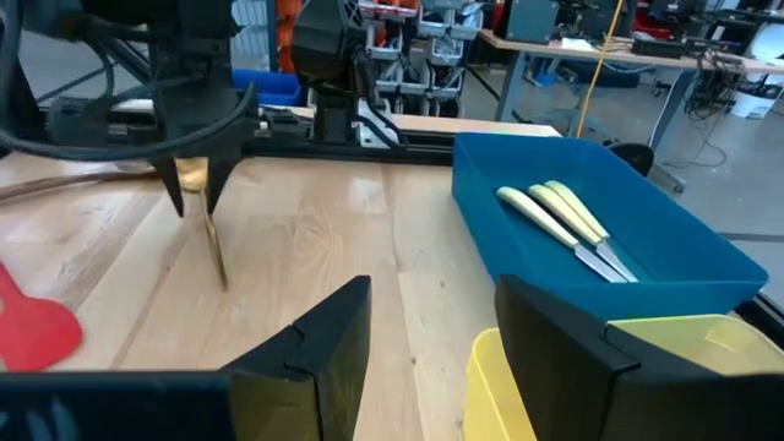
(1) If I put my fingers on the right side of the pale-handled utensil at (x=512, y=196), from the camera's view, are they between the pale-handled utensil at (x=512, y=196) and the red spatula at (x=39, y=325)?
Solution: no
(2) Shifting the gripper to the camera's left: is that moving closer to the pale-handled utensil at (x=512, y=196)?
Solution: no
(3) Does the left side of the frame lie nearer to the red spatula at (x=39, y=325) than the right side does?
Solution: yes
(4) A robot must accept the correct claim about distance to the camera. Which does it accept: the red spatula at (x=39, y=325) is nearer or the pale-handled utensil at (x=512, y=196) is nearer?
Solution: the red spatula is nearer
